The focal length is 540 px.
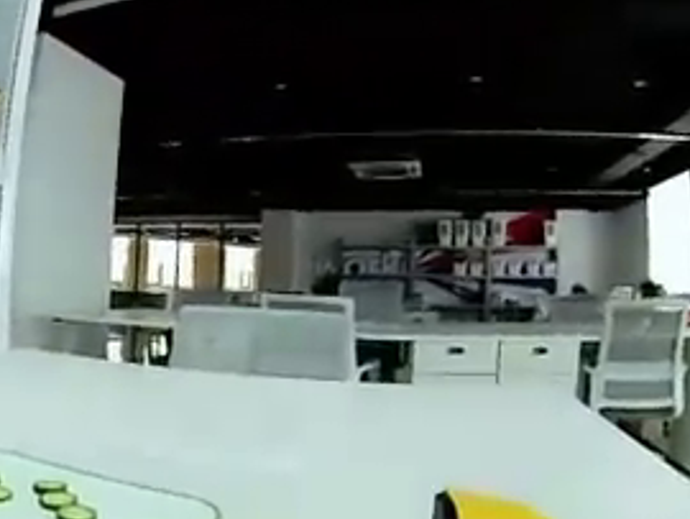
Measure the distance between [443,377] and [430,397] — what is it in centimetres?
145.6

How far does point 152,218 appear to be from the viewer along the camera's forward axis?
5495mm

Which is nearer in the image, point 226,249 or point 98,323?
point 98,323

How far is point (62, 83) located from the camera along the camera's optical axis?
2950 mm

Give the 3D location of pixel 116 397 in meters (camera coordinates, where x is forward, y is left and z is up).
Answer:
(0.843, 0.381, -0.243)

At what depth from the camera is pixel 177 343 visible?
129.3cm

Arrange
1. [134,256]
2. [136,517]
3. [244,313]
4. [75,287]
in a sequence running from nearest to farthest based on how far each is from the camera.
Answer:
[136,517], [244,313], [75,287], [134,256]

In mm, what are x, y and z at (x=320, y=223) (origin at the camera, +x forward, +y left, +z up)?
(5989, 266, 396)

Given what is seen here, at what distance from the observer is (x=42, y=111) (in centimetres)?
273.7

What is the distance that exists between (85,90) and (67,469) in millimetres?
3408

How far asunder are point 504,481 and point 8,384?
81.5 centimetres

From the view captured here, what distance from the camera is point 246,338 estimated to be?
4.166ft

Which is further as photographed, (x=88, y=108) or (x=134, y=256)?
(x=134, y=256)

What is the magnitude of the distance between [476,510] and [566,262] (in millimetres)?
6441

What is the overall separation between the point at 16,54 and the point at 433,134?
15.001 feet

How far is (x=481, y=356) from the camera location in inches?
95.48

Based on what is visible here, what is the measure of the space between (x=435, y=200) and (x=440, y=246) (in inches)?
19.98

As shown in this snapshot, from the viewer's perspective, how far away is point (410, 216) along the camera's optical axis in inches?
236.76

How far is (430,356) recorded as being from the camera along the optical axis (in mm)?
2453

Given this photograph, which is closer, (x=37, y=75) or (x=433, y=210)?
(x=37, y=75)

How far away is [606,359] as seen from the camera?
2327 mm

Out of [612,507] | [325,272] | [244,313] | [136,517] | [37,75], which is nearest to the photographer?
[136,517]

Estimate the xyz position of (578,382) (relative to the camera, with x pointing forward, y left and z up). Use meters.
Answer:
(2.414, -1.166, -0.584)
